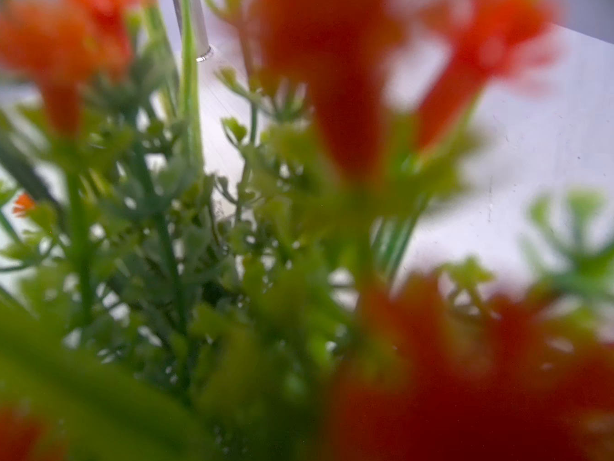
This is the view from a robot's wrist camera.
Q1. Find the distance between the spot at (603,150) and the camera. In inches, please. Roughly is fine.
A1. approx. 13 inches

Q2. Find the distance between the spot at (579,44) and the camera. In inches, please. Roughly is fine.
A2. approx. 18 inches

